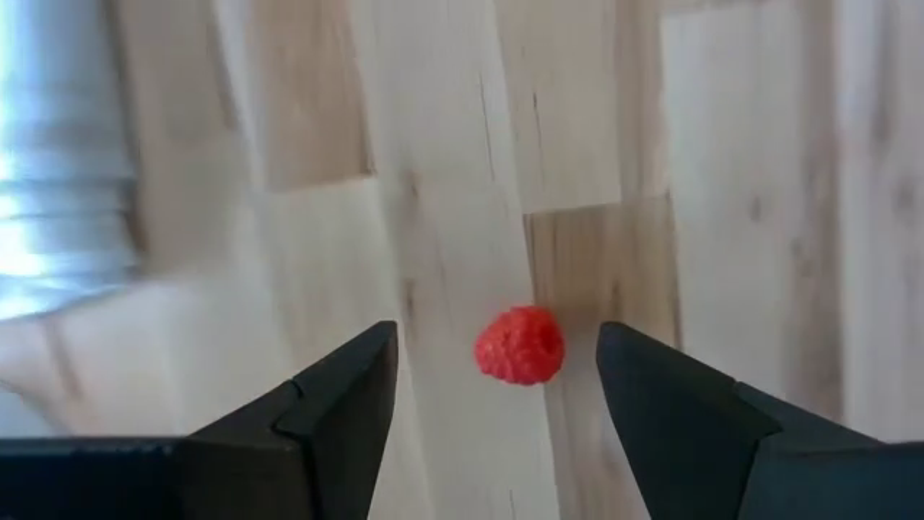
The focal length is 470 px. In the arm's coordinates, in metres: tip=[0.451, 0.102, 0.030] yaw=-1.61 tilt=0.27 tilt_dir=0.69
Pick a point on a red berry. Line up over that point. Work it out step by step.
Red berry: pixel (521, 344)
Going straight down, the gripper lands at: (517, 317)
Offset right in the image: about 0.002 m
Offset up in the image: about -0.007 m
Image right, in the arm's axes = (cos(yaw), sin(yaw)) = (cos(-1.61), sin(-1.61)) = (-0.039, -0.999)
Image up, in the arm's axes = (-sin(yaw), cos(yaw)) = (0.999, -0.039)
Move = offset right * image right + offset up * image up = 0.002 * (-0.039, -0.999) + (-0.007) * (0.999, -0.039) = (-0.007, -0.002) m
Target = tip + move = (0.451, 0.102) + (-0.007, -0.002) = (0.444, 0.100) m
Length of the move = sqrt((-0.007)^2 + (-0.002)^2) = 0.007 m
Already lined up (within 0.02 m)? 0.007 < 0.02, so yes
